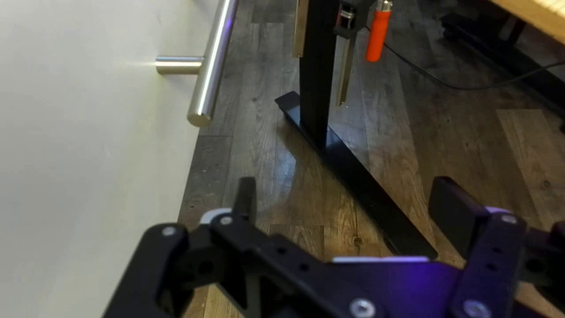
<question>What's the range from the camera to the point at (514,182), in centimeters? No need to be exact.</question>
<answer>That's 99 centimeters.</answer>
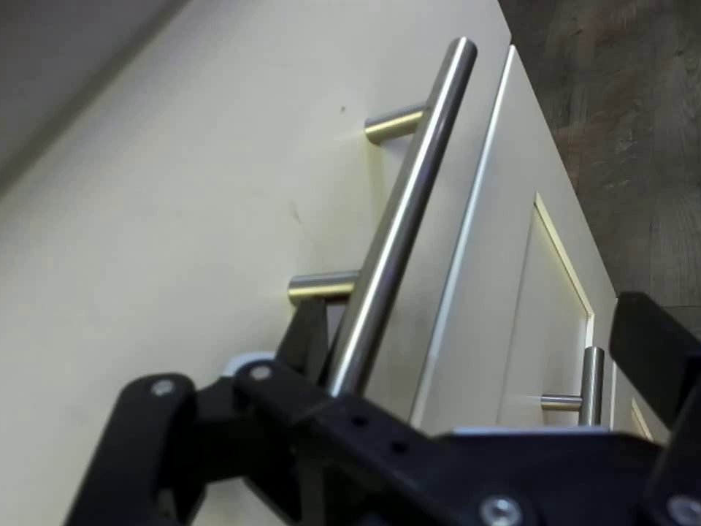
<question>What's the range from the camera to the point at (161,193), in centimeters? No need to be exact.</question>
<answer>That's 13 centimeters.</answer>
